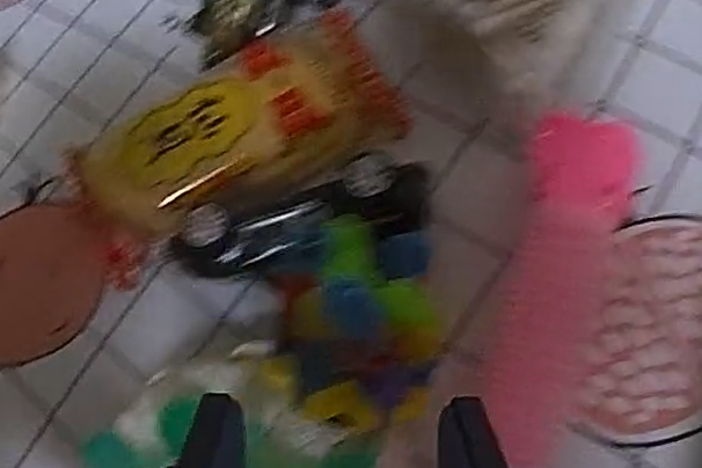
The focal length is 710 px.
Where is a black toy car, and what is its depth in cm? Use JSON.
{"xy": [226, 240], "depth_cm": 17.6}
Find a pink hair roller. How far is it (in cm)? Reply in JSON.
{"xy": [580, 161], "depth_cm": 16.5}
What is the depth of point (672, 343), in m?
0.17
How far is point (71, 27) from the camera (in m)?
0.28
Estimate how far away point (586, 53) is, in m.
0.21
